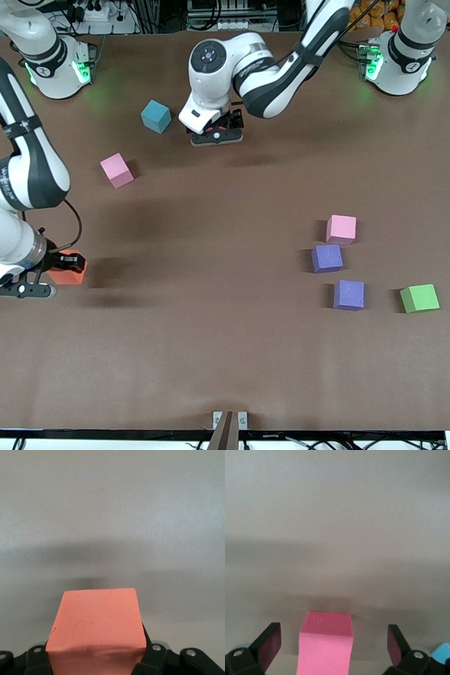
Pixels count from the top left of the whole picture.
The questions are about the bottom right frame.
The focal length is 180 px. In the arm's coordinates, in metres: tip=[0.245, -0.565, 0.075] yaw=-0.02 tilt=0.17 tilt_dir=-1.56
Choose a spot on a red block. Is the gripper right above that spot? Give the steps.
Red block: at (324, 642)
Going straight down, the gripper lands at: (334, 633)
Gap right in the picture ≈ -0.008 m
Gap up in the picture ≈ -0.001 m
Picture right, in the arm's axes = (cos(yaw), sin(yaw)) = (cos(-0.02), sin(-0.02)) = (1.000, -0.020)
Picture up, in the arm's axes = (-sin(yaw), cos(yaw)) = (0.020, 1.000)
Move = gap right × picture right + gap up × picture up = -0.008 × (1.000, -0.020) + (-0.001) × (0.020, 1.000) = (-0.008, -0.001) m
Target = tip + move = (0.245, -0.565) + (-0.008, -0.001) = (0.237, -0.566) m
Distance to move = √((-0.008)² + (-0.001)²) = 0.008 m
Lined up (within 0.02 m)? 0.008 < 0.02, so yes
